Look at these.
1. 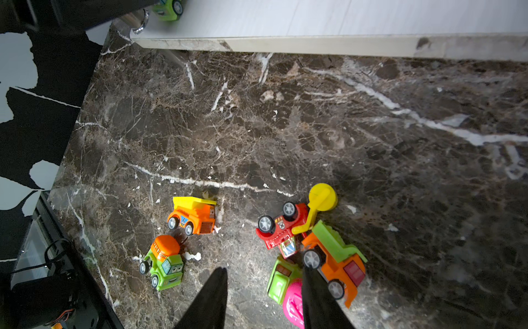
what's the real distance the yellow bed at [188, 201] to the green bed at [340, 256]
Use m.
The green bed at [340, 256] lies at a distance from the yellow bed at [188, 201] of about 0.151 m.

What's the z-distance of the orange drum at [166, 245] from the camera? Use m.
The orange drum at [166, 245] is at a depth of 0.216 m.

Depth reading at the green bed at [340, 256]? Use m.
The distance from the camera to the green bed at [340, 256] is 0.127 m.

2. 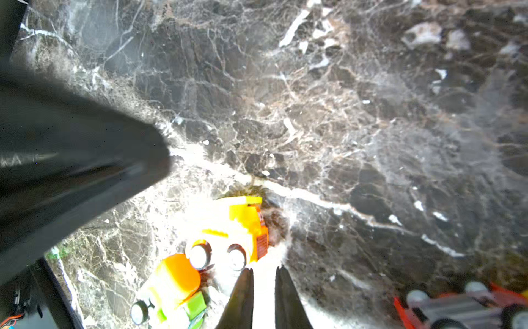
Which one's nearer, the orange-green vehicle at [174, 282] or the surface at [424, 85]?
Looking at the orange-green vehicle at [174, 282] and the surface at [424, 85], what sits nearer the lens is the surface at [424, 85].

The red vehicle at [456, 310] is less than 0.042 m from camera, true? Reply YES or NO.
NO

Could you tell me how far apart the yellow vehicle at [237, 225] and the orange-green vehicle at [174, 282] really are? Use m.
A straight line from the yellow vehicle at [237, 225] to the orange-green vehicle at [174, 282] would be 0.063 m long.

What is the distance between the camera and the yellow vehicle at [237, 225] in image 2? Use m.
From the lens, the yellow vehicle at [237, 225] in image 2 is about 0.102 m away.

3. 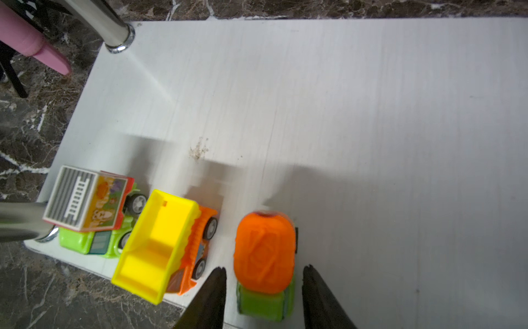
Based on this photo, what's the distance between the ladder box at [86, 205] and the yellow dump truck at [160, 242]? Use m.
The actual distance between the ladder box at [86, 205] and the yellow dump truck at [160, 242] is close to 0.044 m.

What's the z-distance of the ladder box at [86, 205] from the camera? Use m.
Judging by eye, the ladder box at [86, 205] is 0.095 m from the camera.

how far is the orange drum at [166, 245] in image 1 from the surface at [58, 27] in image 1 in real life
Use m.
As the crow flies, the surface at [58, 27] in image 1 to the orange drum at [166, 245] in image 1 is 0.194 m.

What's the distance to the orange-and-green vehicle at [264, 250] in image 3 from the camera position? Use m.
The camera sees the orange-and-green vehicle at [264, 250] in image 3 at a depth of 0.073 m.

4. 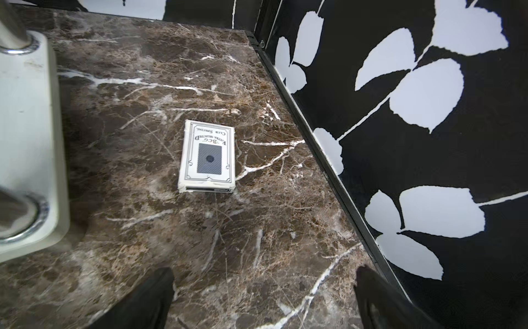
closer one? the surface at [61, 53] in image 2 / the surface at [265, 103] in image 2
In the comparison between the surface at [61, 53] in image 2 and the surface at [265, 103] in image 2, the closer to the camera is the surface at [265, 103] in image 2.

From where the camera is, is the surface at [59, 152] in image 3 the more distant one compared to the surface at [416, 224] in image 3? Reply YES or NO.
YES

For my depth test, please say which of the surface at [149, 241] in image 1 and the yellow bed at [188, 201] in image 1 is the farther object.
As for the surface at [149, 241] in image 1 and the yellow bed at [188, 201] in image 1, the farther away is the surface at [149, 241] in image 1.

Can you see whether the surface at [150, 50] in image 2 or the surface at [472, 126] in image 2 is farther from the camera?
Between the surface at [150, 50] in image 2 and the surface at [472, 126] in image 2, the more distant from the lens is the surface at [150, 50] in image 2.

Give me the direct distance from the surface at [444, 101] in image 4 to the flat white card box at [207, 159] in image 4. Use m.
Going straight from the surface at [444, 101] in image 4 to the flat white card box at [207, 159] in image 4 covers 0.301 m.

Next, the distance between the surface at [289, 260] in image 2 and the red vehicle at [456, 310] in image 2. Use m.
The distance from the surface at [289, 260] in image 2 to the red vehicle at [456, 310] in image 2 is 0.074 m.

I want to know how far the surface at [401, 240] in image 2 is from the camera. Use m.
The z-distance from the camera to the surface at [401, 240] in image 2 is 0.097 m.

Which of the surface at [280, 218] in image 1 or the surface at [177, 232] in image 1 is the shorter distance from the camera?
Between the surface at [280, 218] in image 1 and the surface at [177, 232] in image 1, the one more in the foreground is the surface at [280, 218] in image 1.

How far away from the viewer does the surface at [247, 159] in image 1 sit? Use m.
In camera coordinates, the surface at [247, 159] in image 1 has a depth of 0.206 m.

